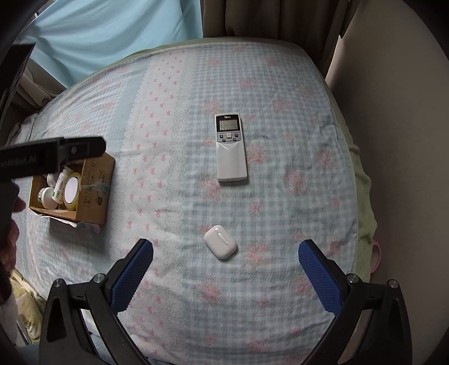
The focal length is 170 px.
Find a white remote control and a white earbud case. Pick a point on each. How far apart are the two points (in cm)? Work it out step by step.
White remote control: pixel (231, 146), depth ≈ 33.0 cm
White earbud case: pixel (220, 245), depth ≈ 29.0 cm
Offset across the image ≈ 18.2 cm
Depth offset = 33.0 − 29.0 = 4.0 cm
Straight-line distance = √(offset across the image² + depth offset²) = √(18.2² + 4.0²) = 18.6 cm
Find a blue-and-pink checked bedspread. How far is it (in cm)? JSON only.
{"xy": [281, 84], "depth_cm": 38.1}
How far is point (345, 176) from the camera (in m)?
0.300
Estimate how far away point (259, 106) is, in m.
0.365
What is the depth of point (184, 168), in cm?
34.3
